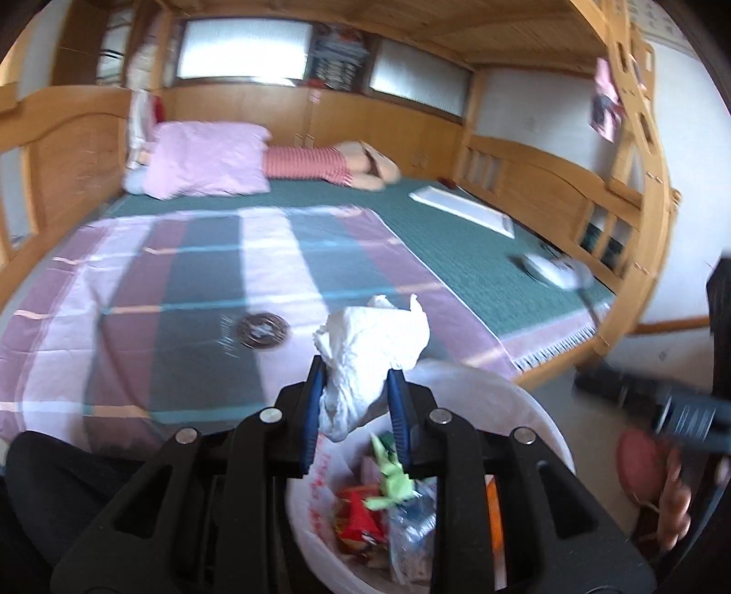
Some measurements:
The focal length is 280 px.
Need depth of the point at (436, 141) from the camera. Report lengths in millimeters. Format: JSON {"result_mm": 1638}
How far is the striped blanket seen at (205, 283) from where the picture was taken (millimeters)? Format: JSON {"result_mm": 468}
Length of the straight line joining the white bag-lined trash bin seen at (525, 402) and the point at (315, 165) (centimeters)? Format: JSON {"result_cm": 120.9}
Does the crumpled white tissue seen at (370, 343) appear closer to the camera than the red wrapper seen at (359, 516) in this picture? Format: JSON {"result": true}
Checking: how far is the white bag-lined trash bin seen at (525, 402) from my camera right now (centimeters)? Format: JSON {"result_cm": 25.7}
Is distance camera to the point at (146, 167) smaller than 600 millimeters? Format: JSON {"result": false}
